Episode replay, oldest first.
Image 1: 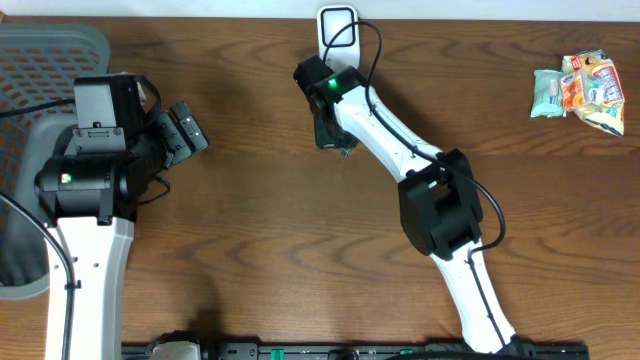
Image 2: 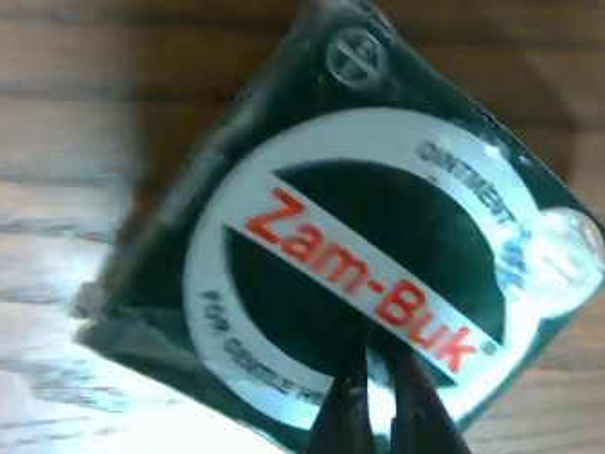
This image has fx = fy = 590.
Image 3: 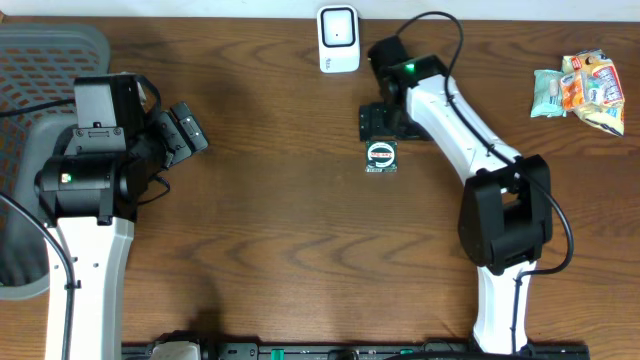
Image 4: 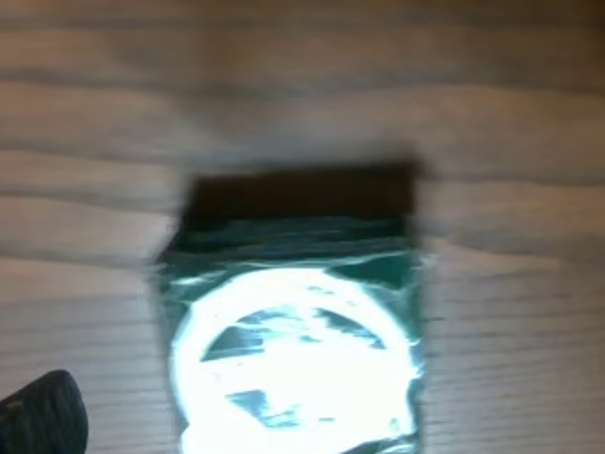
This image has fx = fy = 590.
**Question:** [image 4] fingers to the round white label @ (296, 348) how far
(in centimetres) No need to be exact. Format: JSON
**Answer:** {"value_cm": 5}

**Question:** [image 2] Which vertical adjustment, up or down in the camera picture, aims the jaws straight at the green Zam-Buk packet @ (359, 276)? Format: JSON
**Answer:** {"value": "up"}

